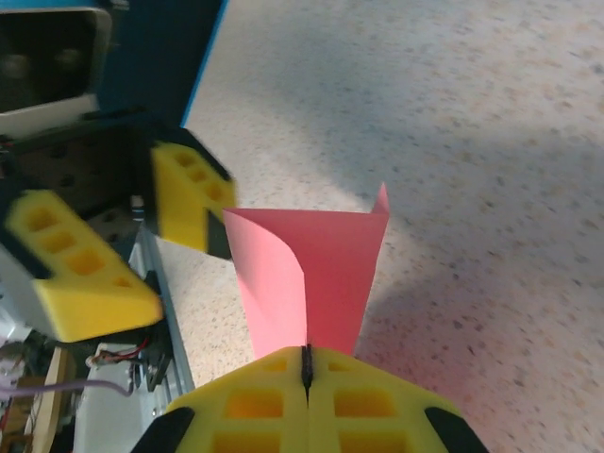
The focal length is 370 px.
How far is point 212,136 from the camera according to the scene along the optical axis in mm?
512

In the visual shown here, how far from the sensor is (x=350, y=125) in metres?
0.257

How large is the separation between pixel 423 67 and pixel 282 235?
0.149 meters

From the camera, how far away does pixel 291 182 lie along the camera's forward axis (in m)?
0.308

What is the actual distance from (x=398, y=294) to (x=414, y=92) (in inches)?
4.59

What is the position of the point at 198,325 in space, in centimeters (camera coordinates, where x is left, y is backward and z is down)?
(11.4, -40.2, 10.3)

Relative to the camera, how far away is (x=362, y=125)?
247 mm

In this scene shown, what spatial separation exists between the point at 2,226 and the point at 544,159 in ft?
0.668

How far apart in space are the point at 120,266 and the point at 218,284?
251 mm

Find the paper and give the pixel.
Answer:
(321,264)

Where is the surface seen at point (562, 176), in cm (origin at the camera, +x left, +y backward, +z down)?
(-9.9, -14.1, -2.1)

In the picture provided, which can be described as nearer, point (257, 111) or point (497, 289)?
point (497, 289)

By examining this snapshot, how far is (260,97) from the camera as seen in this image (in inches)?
15.90

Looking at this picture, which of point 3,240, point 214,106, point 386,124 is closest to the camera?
point 3,240

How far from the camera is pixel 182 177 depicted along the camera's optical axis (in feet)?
0.571

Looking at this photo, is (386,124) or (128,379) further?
(128,379)

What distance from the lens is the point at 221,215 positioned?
171 millimetres

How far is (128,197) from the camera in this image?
0.203 m
